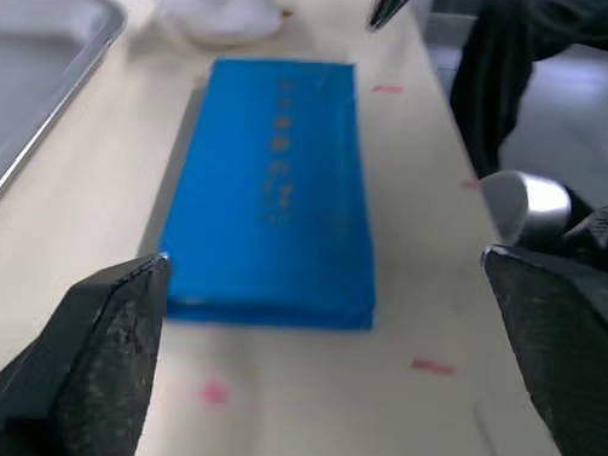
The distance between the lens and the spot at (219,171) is 9in.
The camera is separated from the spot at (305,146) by 9in.
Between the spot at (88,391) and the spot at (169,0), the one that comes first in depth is the spot at (88,391).
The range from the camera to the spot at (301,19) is 15in.
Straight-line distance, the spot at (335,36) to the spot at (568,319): 13in.
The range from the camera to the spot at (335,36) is 14in.
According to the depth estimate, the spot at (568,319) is 3in from the camera.
